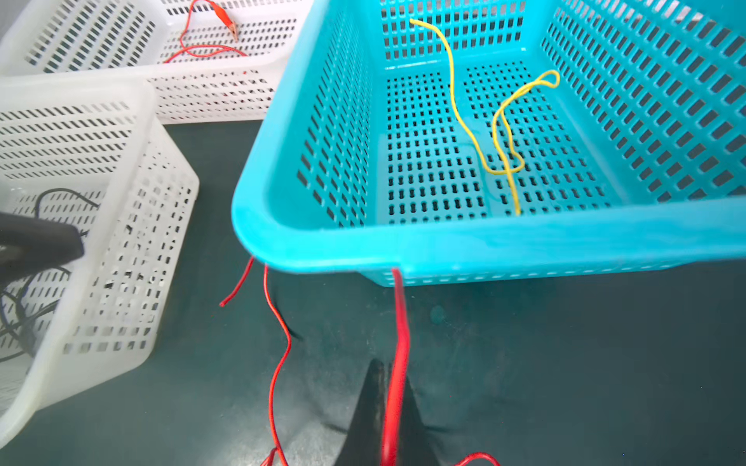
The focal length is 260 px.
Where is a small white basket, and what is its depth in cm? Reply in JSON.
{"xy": [84, 138], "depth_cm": 27.9}
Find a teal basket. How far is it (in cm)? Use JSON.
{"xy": [366, 191], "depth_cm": 23.2}
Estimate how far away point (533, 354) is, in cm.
21.5
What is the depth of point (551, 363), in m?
0.21
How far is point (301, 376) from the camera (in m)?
0.23
